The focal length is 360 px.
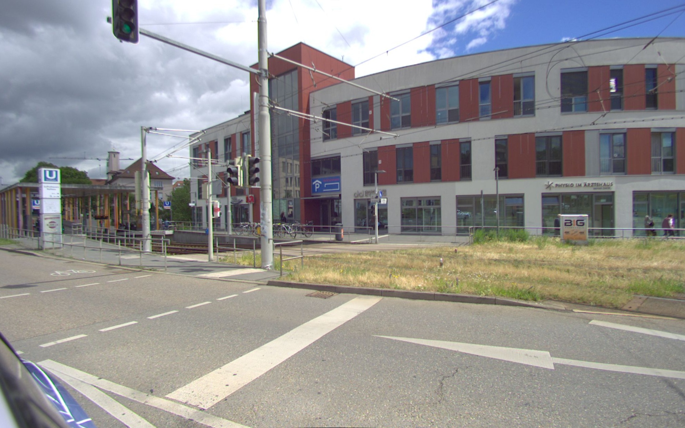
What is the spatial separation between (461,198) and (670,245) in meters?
11.7

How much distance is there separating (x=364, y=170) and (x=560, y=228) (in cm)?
1403

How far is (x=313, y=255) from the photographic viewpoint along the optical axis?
48.3 feet

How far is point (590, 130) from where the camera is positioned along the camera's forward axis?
22.9 m

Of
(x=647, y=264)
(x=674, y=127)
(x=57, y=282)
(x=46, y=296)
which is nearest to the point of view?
(x=46, y=296)

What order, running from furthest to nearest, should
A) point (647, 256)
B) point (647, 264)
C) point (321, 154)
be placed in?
point (321, 154) > point (647, 256) > point (647, 264)

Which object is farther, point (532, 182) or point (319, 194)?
point (319, 194)

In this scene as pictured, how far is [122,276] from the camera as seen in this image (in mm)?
10038

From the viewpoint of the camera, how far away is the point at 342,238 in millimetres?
22230

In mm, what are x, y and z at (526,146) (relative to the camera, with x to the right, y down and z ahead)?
(12557, -4247, 23601)

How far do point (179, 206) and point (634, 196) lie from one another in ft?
218

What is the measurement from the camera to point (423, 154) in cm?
2595

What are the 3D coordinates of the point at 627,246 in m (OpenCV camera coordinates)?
(12.43, 1.42, 15.23)

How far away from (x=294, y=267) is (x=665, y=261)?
11012 mm

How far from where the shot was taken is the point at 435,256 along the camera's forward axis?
13453 mm

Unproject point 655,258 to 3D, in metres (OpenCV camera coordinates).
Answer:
(10.08, 1.41, 11.27)

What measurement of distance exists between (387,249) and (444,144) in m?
11.3

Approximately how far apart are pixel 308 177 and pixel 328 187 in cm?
224

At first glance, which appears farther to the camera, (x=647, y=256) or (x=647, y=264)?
(x=647, y=256)

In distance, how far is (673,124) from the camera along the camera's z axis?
73.5 ft

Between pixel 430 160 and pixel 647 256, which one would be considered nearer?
pixel 647 256

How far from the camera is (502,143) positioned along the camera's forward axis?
79.5 feet

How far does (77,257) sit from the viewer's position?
1571 centimetres
